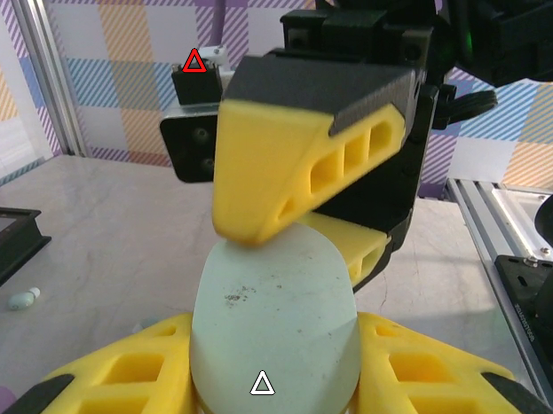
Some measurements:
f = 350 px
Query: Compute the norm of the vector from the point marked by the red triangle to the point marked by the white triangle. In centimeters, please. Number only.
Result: 16.3
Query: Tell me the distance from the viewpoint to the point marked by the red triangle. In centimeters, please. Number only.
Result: 18.1
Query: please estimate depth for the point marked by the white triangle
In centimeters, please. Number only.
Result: 7.0
